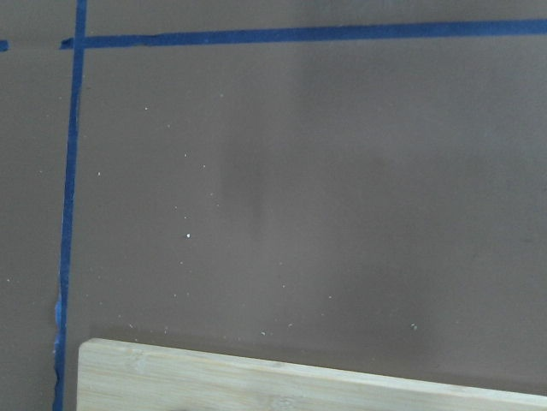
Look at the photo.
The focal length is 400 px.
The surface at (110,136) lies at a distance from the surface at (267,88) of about 136 mm.
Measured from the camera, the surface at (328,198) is 284 mm away.
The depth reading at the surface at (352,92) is 280 mm.
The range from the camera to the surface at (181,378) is 289 mm.
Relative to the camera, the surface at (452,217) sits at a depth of 266 mm.
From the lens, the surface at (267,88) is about 294 mm away.
